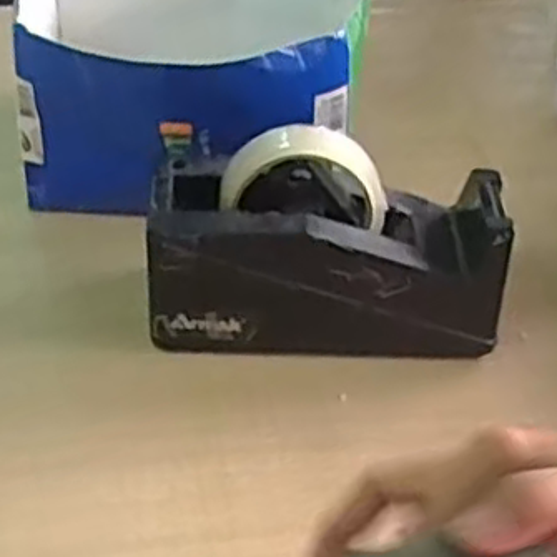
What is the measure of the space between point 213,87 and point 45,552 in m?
0.29

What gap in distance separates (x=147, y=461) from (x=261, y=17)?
1.304ft

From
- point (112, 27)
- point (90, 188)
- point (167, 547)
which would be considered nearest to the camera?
point (167, 547)

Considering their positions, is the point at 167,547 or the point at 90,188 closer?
the point at 167,547

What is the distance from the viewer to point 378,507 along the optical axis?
39.9 centimetres

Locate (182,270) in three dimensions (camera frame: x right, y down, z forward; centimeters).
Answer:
(-5.5, -0.4, 55.0)

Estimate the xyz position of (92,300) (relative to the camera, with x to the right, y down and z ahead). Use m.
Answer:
(-0.129, 0.015, 0.666)

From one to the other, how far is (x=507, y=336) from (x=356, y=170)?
15.5cm

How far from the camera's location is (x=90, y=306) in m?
0.66

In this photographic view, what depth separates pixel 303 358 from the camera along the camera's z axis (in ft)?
2.00

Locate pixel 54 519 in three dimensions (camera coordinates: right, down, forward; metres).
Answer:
(-0.120, 0.129, 0.503)

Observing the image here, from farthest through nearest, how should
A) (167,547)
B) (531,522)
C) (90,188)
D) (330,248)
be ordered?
(90,188) → (330,248) → (167,547) → (531,522)

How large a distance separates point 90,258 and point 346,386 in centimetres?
21.9

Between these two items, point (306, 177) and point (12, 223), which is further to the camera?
point (12, 223)

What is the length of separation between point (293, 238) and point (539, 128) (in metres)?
0.35

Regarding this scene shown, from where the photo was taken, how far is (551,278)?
2.205 feet

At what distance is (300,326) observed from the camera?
1.925 ft

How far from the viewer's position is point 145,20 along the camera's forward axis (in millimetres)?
785

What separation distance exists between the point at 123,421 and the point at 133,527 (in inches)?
3.12

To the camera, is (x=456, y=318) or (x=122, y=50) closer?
(x=456, y=318)

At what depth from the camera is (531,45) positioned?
3.104 feet

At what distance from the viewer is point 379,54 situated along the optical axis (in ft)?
3.08

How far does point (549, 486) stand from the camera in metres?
0.32
